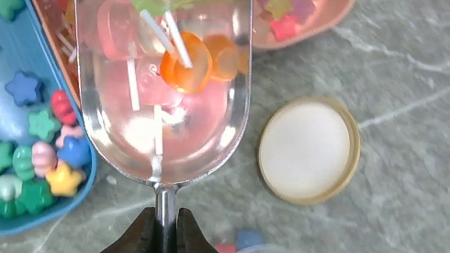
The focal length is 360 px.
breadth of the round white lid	3.3 inches
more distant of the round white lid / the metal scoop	the round white lid
